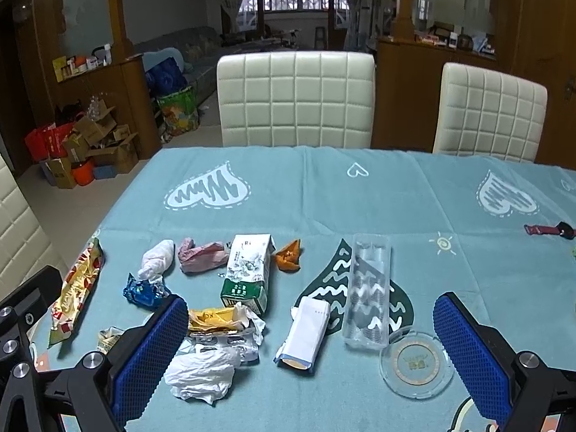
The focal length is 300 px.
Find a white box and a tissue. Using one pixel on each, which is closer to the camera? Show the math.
White box: at (306, 335), depth ≈ 29.9 cm
Tissue: at (202, 373), depth ≈ 24.9 cm
Depths: 24.9 < 29.9
Closer: tissue
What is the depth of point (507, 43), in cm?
149.6
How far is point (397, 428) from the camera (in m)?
0.236
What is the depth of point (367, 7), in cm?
436.7
